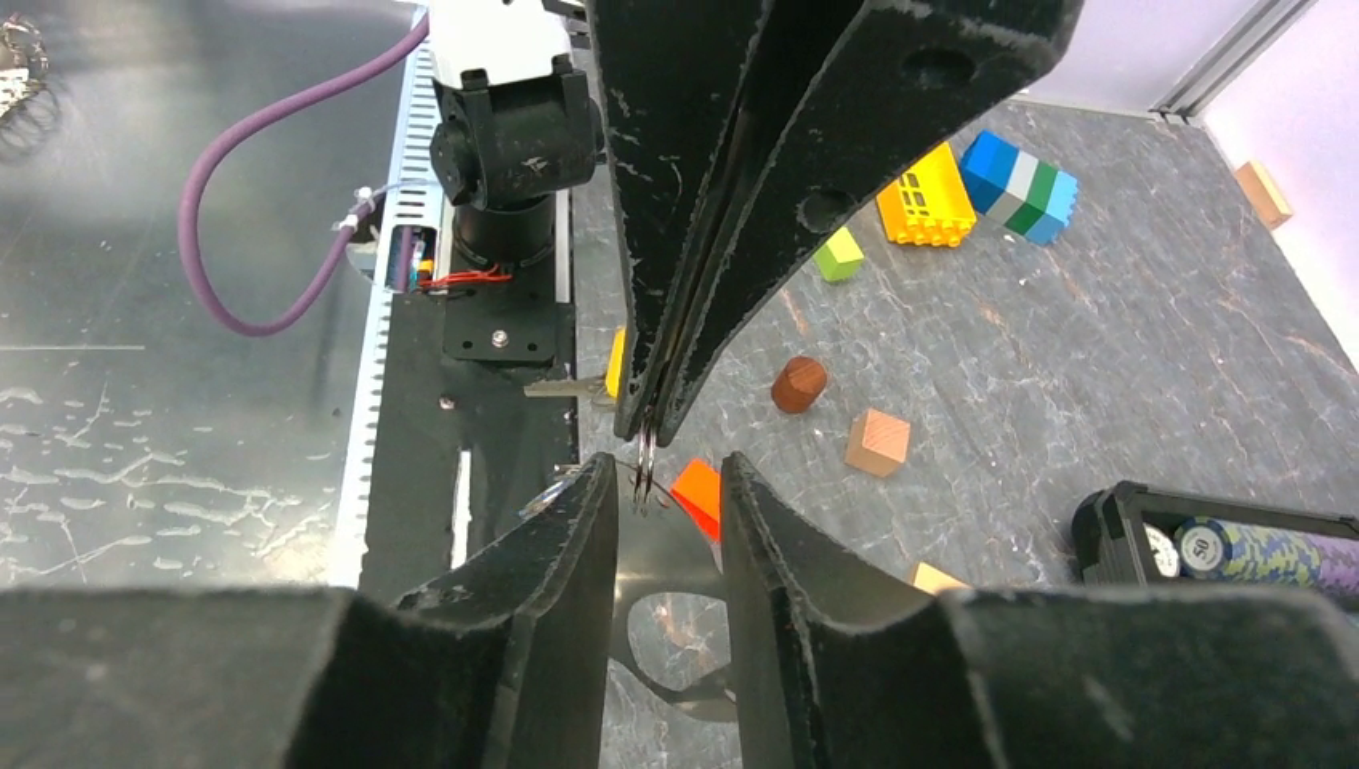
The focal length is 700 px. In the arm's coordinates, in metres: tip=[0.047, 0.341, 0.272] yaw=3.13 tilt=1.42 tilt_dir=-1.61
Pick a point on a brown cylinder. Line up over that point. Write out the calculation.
Brown cylinder: at (800, 383)
Spot straight below the gripper: (572, 656)
Error right in the image ≈ 0.131 m
Error up in the image ≈ 0.168 m
Image right, in the arm's axes = (cos(yaw), sin(yaw)) = (cos(3.13), sin(3.13)) = (-1.000, 0.012)
Image up, in the arm's axes = (-sin(yaw), cos(yaw)) = (-0.012, -1.000)
Move = error right × image right + error up × image up = 0.131 × (-1.000, 0.012) + 0.168 × (-0.012, -1.000) = (-0.133, -0.166) m
New position = tip + move = (0.047, 0.341) + (-0.133, -0.166) = (-0.086, 0.175) m
Length of the move = √((-0.133)² + (-0.166)²) = 0.213 m
Lined up to begin with (within 0.02 m)? 0.213 ≥ 0.02, so no
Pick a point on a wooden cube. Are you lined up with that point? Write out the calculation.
Wooden cube: at (880, 433)
Spot straight below the gripper: (572, 656)
Error right in the image ≈ 0.183 m
Error up in the image ≈ 0.137 m
Image right, in the arm's axes = (cos(yaw), sin(yaw)) = (cos(3.13), sin(3.13)) = (-1.000, 0.012)
Image up, in the arm's axes = (-sin(yaw), cos(yaw)) = (-0.012, -1.000)
Move = error right × image right + error up × image up = 0.183 × (-1.000, 0.012) + 0.137 × (-0.012, -1.000) = (-0.185, -0.135) m
New position = tip + move = (0.047, 0.341) + (-0.185, -0.135) = (-0.138, 0.206) m
Length of the move = √((-0.185)² + (-0.135)²) = 0.229 m
Lined up (within 0.02 m)? 0.229 ≥ 0.02, so no
